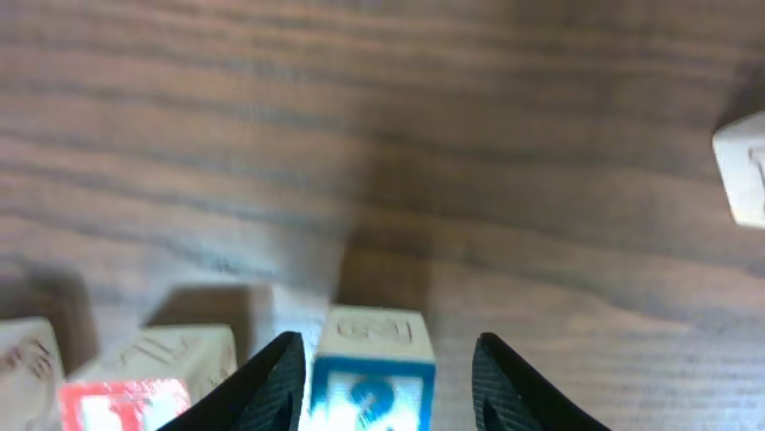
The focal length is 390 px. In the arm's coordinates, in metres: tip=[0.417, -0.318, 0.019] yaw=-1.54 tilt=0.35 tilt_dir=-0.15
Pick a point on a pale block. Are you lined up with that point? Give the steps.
Pale block: pixel (739, 138)
Going straight down, the gripper lands at: (382, 353)
Gap right in the picture ≈ 0.102 m
Gap up in the picture ≈ 0.055 m
Picture right, in the arm's axes = (cos(yaw), sin(yaw)) = (cos(-1.54), sin(-1.54)) = (0.031, -1.000)
Picture up, in the arm's axes = (-sin(yaw), cos(yaw)) = (1.000, 0.031)
Move = gap right * picture right + gap up * picture up = 0.102 * (0.031, -1.000) + 0.055 * (1.000, 0.031) = (0.058, -0.100) m
New position = tip + move = (0.417, -0.318) + (0.058, -0.100) = (0.475, -0.418) m
Distance to move = sqrt(0.058^2 + (-0.100)^2) = 0.116 m
Lined up (within 0.02 m)? 0.116 >= 0.02, so no
